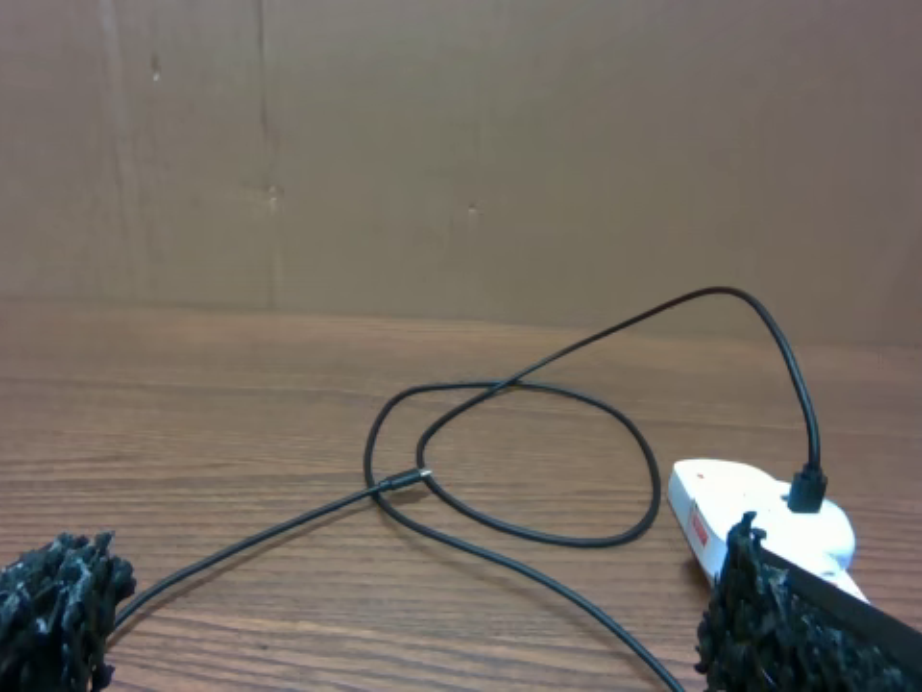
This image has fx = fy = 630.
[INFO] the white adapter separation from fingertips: 27.3 centimetres
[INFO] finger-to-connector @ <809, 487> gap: 27.0 centimetres
